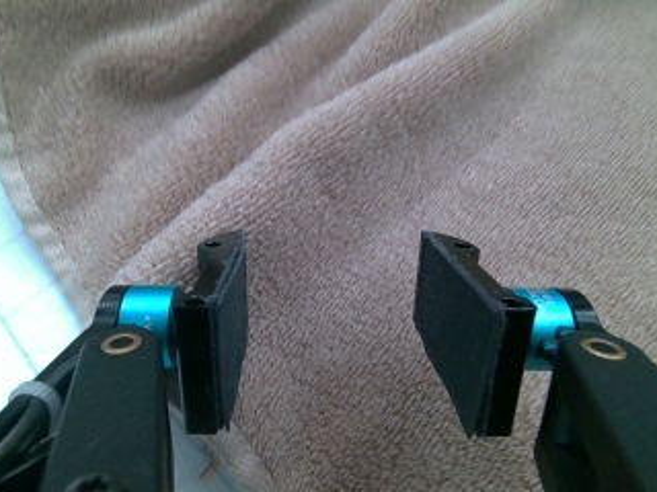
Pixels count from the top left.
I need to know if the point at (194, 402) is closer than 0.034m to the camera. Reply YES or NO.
NO

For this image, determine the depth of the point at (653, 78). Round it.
19cm

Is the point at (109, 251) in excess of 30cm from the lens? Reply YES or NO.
NO

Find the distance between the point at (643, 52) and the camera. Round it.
20cm

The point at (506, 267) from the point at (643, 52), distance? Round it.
13cm

